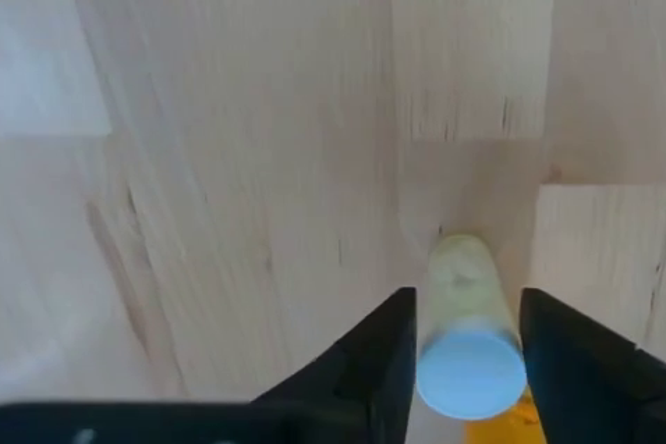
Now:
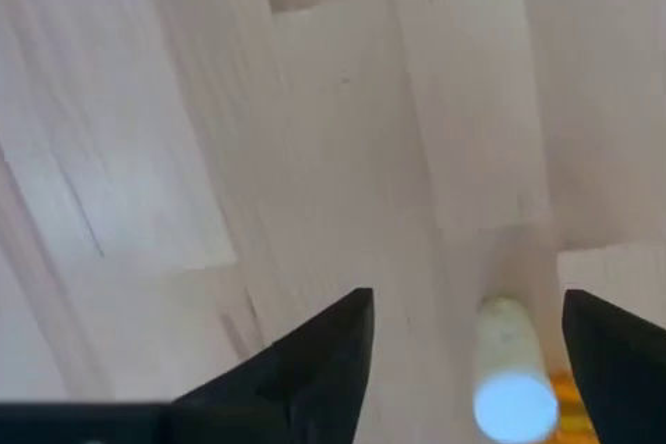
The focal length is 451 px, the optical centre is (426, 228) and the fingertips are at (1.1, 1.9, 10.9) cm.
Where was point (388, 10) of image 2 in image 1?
out of view
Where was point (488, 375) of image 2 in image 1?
[436, 328]
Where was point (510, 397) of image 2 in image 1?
[462, 356]
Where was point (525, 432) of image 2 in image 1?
[481, 405]
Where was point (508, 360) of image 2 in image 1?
[463, 312]
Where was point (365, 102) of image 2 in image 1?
out of view
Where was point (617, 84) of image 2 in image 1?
out of view
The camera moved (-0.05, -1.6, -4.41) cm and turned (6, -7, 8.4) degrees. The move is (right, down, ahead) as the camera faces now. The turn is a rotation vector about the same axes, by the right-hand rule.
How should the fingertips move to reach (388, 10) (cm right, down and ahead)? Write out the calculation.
Match in image 1: out of view, so can't triangulate
Depth by eye ≈ 16.8 cm
Right of the camera = (x - centre x) * depth / focal length = (388 - 426) * 16.8 / 451 = -1.4 cm
Down from the camera = (y - centre y) * depth / focal length = (10 - 228) * 16.8 / 451 = -8.1 cm
From the fingertips = (right, down, depth) - fingertips = (-1.4, -8.1, 16.8) - (1.1, 1.9, 10.9) = (-2.5, -10.0, 5.9) cm
Between the fingers? no
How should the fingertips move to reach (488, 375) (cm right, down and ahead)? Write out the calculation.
Match in image 1: (436, 328)
Lens distortion: small
With the camera's turn undone = (436, 328) rotated by (-6, 7, -8.4) degrees = (511, 374)
Parallax in x = 511 - 488 = 23 px
Pixels from centre = 511 - 426 = 85 px
Depth = (focal length * move right - pixels from centre * move ahead) / parallax = (451 * (-0.05) - 85 * (-4.41)) / 23 = (-22.55 - (-374.85)) / 23 = 352.3 / 23 = 15.3 cm
Right of the camera = (x - centre x) * depth / focal length = (488 - 426) * 15.3 / 451 = 2.1 cm
Down from the camera = (y - centre y) * depth / focal length = (375 - 228) * 15.3 / 451 = 5.0 cm
From the fingertips = (right, down, depth) - fingertips = (2.1, 5.0, 15.3) - (1.1, 1.9, 10.9) = (1.0, 3.1, 4.4) cm
Between the fingers? no
